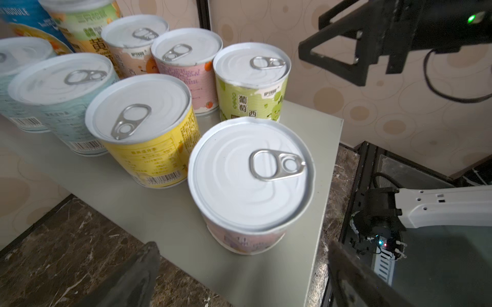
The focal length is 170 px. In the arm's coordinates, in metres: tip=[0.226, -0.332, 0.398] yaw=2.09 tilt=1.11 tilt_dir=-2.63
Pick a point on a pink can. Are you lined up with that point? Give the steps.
Pink can: at (250, 180)
Going straight down, the gripper lands at: (241, 263)
Offset right in the picture ≈ 0.005 m
Offset up in the picture ≈ 0.033 m
Picture right, in the arm's axes = (cos(yaw), sin(yaw)) = (cos(2.09), sin(2.09)) = (-0.496, 0.868)
Picture up, in the arm's axes = (-sin(yaw), cos(yaw)) = (-0.868, -0.496)
Move = offset right × picture right + offset up × picture up = 0.005 × (-0.496, 0.868) + 0.033 × (-0.868, -0.496) = (-0.031, -0.012) m
Target = tip + move = (0.226, -0.332) + (-0.031, -0.012) = (0.195, -0.344) m
Distance to move = √((-0.031)² + (-0.012)²) = 0.033 m
Lined up (within 0.02 m)? 0.033 ≥ 0.02, so no
